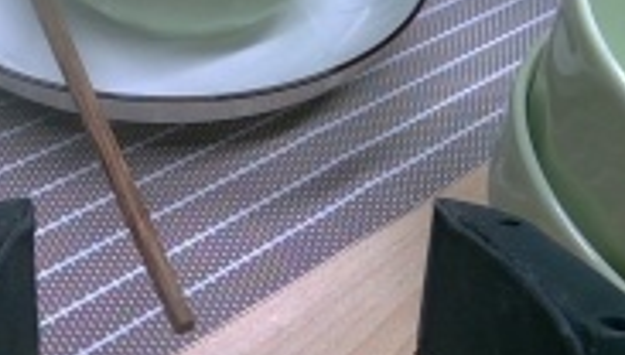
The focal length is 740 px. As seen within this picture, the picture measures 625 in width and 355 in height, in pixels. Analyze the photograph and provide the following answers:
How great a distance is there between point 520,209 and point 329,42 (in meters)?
0.115

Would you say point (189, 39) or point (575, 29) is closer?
point (575, 29)

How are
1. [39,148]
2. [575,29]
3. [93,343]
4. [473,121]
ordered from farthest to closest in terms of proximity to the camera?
1. [473,121]
2. [39,148]
3. [93,343]
4. [575,29]

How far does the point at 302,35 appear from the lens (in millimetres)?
258

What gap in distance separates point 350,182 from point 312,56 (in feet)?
0.159

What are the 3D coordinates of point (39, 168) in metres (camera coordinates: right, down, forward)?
(-0.079, -0.003, 0.205)

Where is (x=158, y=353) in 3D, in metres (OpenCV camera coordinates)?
(-0.037, 0.043, 0.175)

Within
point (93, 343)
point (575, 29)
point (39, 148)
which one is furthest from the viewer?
point (39, 148)

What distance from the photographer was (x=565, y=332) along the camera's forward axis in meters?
0.077

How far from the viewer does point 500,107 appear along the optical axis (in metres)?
0.266

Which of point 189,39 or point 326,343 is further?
point 189,39

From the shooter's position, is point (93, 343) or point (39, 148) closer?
point (93, 343)

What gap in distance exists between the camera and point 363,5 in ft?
0.861

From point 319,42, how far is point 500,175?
10.5cm

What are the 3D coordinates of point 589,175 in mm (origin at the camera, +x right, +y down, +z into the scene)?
(46, 0, 139)

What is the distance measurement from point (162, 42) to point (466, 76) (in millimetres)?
107

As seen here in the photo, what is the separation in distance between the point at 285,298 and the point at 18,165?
86 mm

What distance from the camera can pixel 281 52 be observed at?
0.823ft

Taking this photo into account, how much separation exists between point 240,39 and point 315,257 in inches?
3.34

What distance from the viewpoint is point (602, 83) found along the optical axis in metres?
0.132

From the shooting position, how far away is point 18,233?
88 millimetres

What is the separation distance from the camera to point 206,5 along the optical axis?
216 millimetres

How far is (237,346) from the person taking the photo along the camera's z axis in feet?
0.595
